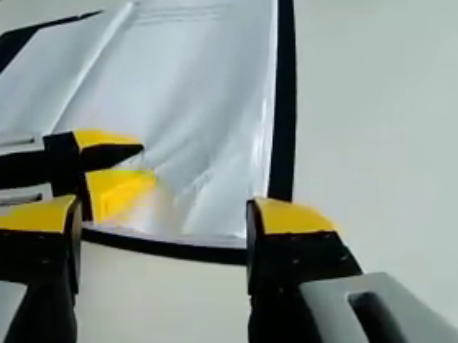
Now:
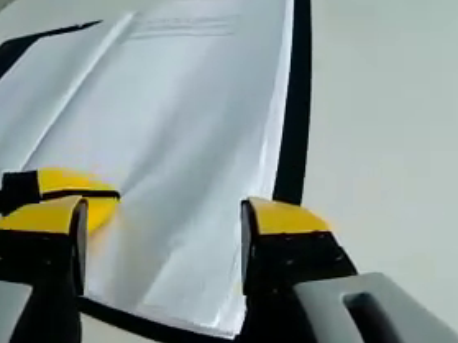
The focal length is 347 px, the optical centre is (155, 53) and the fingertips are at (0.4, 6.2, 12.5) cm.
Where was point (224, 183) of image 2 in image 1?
[233, 142]
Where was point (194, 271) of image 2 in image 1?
[219, 208]
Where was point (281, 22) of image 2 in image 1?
[267, 10]
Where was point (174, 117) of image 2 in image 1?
[181, 92]
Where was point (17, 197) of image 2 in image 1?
[57, 158]
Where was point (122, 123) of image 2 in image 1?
[137, 96]
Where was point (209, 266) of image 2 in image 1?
[231, 203]
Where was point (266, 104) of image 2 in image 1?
[260, 82]
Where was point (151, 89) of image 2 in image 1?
[160, 67]
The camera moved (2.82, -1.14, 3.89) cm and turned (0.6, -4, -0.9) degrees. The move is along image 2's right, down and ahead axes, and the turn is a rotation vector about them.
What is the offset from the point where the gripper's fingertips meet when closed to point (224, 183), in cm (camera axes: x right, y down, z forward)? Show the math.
Match in image 1: (233, 142)
Lens distortion: too large to triangulate
Estimated depth ≈ 17.3 cm
Right of the camera ≈ 3.7 cm
Down from the camera ≈ 6.9 cm
From the fingertips = (right, down, depth) - fingertips = (3.7, 6.9, 17.3) - (0.4, 6.2, 12.5) = (3.3, 0.7, 4.8) cm
Would the fingertips close on that exact spot? no
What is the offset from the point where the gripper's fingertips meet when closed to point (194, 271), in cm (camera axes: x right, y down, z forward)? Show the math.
Match in image 1: (219, 208)
Lens distortion: too large to triangulate
Estimated depth ≈ 13.6 cm
Right of the camera ≈ 1.8 cm
Down from the camera ≈ 10.0 cm
From the fingertips = (right, down, depth) - fingertips = (1.8, 10.0, 13.6) - (0.4, 6.2, 12.5) = (1.4, 3.8, 1.1) cm
Would the fingertips close on that exact spot? no
